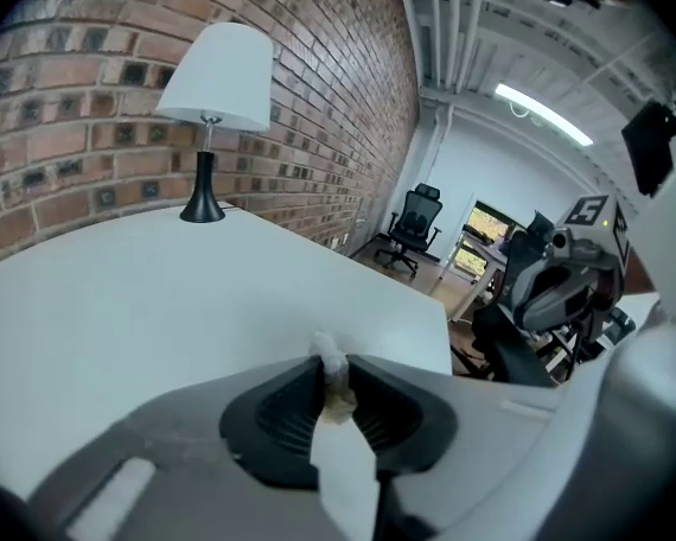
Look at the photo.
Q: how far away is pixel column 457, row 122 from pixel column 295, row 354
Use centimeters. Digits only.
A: 360.0
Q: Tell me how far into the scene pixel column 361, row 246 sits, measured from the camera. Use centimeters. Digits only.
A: 245.3
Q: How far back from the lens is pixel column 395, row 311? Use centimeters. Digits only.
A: 24.1
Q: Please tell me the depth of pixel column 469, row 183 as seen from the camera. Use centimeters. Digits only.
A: 235.7
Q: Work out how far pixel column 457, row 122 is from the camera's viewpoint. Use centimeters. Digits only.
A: 204.1
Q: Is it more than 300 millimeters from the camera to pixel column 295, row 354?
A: No.
